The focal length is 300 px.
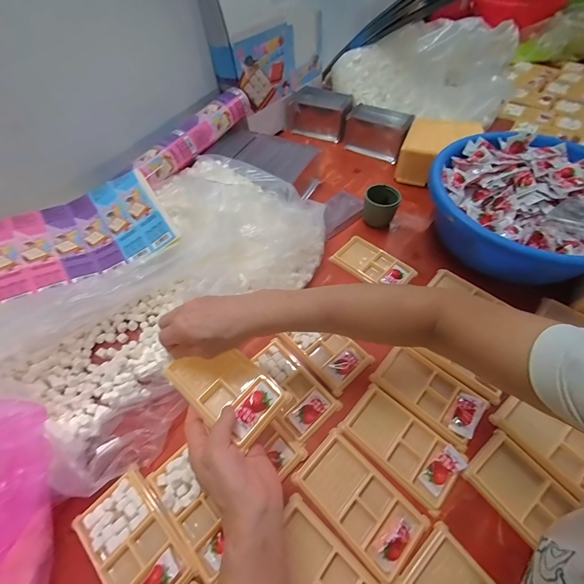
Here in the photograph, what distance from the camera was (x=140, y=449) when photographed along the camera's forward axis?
1.233 ft

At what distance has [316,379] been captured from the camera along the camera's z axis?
431 mm

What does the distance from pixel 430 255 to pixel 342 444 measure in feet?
1.21

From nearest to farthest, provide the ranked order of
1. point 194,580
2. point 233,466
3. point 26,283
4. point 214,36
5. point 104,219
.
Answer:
point 233,466, point 194,580, point 26,283, point 104,219, point 214,36

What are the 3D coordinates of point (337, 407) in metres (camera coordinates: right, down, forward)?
(0.062, 0.155, 0.402)

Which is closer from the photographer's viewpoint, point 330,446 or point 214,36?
point 330,446

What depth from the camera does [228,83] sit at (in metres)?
0.67

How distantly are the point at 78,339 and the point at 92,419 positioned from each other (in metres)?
0.13

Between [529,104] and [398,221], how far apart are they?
65.1cm

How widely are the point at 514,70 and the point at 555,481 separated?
1.16 meters

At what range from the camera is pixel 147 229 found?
0.48m

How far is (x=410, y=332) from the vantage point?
321 mm

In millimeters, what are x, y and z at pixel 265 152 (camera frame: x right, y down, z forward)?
(-59, -314, 669)

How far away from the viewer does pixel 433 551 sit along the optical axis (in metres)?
0.32

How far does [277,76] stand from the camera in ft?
2.35

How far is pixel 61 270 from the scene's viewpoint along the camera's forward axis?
0.43m

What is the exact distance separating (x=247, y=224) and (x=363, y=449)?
0.35 meters

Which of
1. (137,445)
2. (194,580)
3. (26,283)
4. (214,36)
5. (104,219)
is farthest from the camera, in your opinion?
(214,36)

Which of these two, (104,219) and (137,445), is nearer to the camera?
(137,445)

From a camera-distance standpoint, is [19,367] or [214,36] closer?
[19,367]

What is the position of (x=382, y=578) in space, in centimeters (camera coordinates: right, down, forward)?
(9.2, 29.2, 30.3)

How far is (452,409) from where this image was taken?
1.302ft

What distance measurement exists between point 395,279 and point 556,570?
37.0 cm
